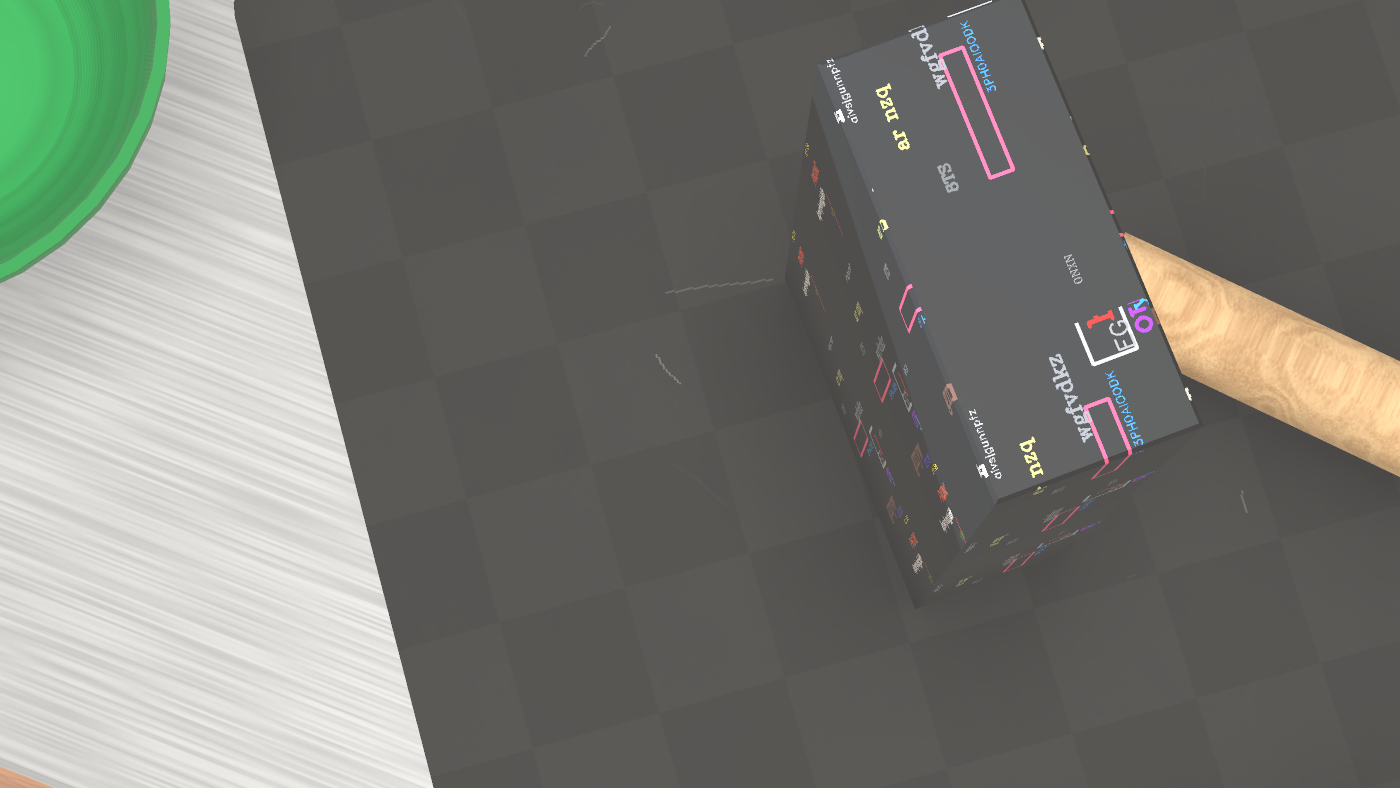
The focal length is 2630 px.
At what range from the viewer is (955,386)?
463mm

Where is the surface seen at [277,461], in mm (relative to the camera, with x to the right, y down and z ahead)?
(-101, 16, 631)

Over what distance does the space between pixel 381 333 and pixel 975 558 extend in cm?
16.8

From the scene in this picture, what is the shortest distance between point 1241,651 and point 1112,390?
0.180 meters

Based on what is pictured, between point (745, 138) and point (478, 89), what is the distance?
0.220 ft

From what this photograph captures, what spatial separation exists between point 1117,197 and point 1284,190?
41 millimetres

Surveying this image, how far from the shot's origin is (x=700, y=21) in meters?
0.652

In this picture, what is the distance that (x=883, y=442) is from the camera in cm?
57.2

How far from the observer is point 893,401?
53.5 cm

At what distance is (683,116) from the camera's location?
0.648 meters

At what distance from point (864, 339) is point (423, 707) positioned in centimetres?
15.2

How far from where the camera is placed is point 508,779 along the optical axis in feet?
2.025

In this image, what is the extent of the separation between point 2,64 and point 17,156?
0.079ft

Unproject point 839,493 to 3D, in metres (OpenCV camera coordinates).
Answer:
(0.033, 0.024, 0.630)

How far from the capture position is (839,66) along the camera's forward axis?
474mm

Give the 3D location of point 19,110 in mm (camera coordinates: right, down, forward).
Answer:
(-167, -69, 644)

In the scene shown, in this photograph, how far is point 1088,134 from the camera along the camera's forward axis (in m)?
0.647

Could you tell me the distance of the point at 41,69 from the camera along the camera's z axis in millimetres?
645
